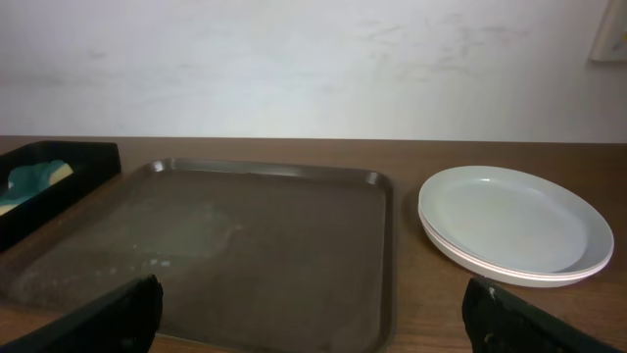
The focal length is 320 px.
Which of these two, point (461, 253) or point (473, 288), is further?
point (461, 253)

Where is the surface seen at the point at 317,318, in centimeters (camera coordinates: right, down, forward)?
(0.6, 12.5, 27.8)

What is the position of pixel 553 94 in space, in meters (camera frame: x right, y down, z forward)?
(0.413, -0.137, 0.536)

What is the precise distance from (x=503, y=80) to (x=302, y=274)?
47.7 centimetres

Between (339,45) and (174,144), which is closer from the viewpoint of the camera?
(339,45)

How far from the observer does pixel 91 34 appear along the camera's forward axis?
602 mm

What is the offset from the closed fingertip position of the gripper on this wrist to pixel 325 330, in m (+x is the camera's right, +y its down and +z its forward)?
(0.013, 0.096, 0.172)

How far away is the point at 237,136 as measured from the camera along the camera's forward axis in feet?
2.177

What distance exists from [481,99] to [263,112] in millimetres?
402

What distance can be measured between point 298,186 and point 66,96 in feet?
1.896

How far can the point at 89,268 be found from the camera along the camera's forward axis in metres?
0.345

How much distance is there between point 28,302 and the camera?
30.9 centimetres

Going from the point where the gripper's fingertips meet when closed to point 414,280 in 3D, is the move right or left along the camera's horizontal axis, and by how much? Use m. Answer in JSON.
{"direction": "right", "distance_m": 0.102}

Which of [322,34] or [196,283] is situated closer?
[196,283]

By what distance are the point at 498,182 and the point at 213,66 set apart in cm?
51.6

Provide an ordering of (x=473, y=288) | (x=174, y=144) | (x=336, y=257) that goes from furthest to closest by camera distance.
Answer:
(x=174, y=144) > (x=336, y=257) > (x=473, y=288)

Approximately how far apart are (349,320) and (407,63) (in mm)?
439

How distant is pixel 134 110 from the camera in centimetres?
66.8

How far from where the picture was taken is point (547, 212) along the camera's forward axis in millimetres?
374

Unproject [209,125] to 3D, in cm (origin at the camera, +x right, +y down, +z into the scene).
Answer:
(-21.1, -10.4, 66.0)

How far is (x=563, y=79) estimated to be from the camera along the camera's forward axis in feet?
1.715

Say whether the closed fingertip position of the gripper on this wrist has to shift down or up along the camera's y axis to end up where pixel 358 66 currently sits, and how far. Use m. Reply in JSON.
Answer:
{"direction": "up", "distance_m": 0.227}

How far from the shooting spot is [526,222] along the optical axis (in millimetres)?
365

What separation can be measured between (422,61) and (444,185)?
244 mm

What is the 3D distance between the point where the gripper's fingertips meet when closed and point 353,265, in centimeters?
24.6

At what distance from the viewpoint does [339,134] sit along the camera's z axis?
629 millimetres

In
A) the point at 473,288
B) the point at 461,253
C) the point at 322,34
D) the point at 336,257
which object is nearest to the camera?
the point at 473,288
